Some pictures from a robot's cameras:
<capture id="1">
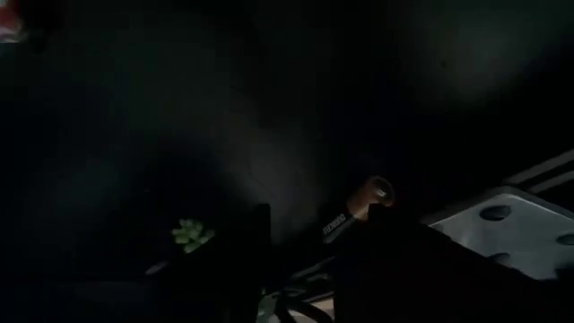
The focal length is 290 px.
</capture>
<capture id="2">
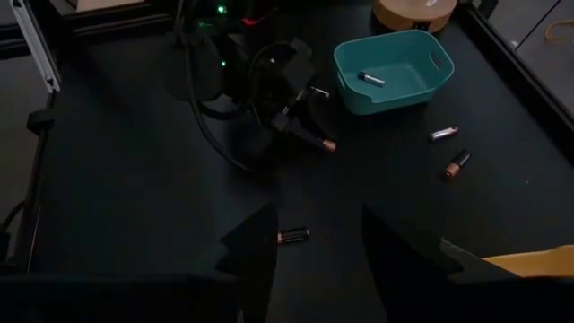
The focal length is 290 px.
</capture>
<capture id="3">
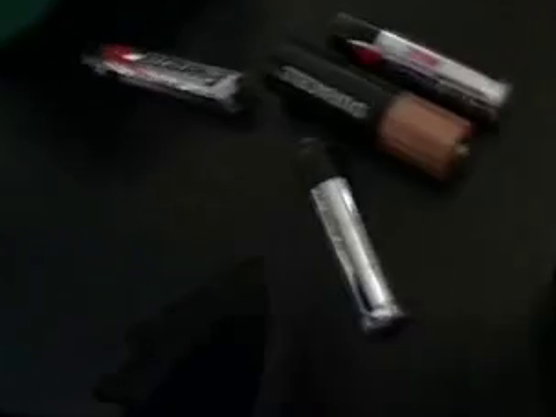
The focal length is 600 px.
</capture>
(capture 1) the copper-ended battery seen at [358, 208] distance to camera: 12.9 centimetres
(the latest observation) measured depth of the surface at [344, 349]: 12.5 centimetres
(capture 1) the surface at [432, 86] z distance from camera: 8.8 centimetres
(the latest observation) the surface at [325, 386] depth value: 12.4 centimetres
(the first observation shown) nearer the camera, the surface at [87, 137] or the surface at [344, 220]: the surface at [87, 137]
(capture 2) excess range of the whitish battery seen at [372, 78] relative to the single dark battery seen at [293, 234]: 10.8 centimetres
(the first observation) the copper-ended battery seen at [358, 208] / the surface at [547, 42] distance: 8.2 centimetres
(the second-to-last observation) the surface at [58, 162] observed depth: 41.6 centimetres
